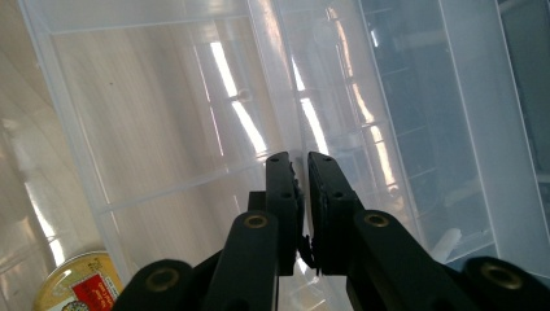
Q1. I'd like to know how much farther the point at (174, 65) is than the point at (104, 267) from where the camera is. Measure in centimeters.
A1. 4.4 cm

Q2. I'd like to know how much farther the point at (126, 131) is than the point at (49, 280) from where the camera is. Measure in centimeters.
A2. 4.1 cm

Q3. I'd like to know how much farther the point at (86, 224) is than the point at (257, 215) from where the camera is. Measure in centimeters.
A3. 15.3 cm

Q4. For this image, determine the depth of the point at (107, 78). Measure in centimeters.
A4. 23.9 cm

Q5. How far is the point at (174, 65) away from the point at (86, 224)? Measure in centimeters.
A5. 15.5 cm

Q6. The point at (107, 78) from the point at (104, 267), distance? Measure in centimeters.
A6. 15.4 cm

